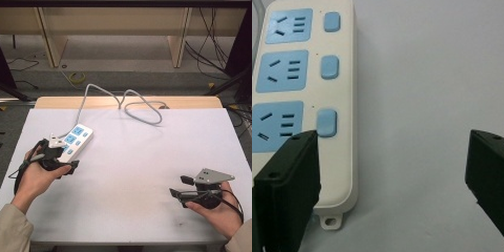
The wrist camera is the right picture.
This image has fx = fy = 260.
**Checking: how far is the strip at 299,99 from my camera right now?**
~0.167 m

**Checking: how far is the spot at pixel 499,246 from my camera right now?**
~0.150 m

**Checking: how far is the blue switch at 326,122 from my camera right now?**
~0.158 m

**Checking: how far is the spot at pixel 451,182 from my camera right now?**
~0.167 m

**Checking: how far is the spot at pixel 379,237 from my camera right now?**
~0.155 m

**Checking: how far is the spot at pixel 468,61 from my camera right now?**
~0.208 m

